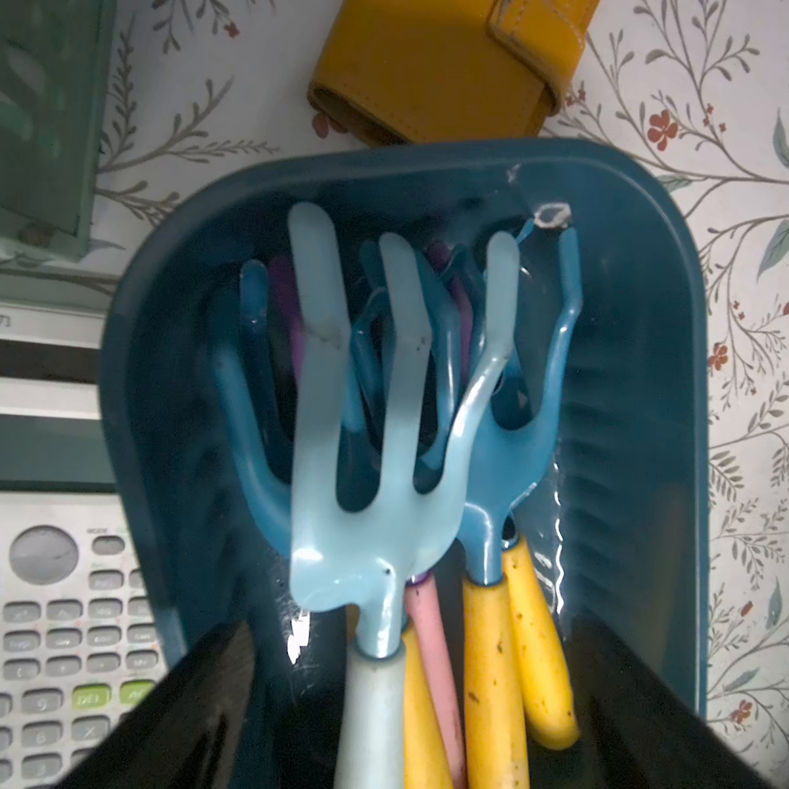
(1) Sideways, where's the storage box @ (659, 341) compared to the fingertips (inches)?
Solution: 3 in to the right.
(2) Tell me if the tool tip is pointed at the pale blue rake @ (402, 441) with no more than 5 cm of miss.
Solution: Yes.
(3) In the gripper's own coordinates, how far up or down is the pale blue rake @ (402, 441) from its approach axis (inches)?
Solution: 1 in up.
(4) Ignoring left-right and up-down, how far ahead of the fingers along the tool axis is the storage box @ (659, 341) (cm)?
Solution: ~8 cm.
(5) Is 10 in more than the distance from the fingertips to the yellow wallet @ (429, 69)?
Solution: Yes.
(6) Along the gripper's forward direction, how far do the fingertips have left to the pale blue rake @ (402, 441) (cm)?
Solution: ~4 cm.
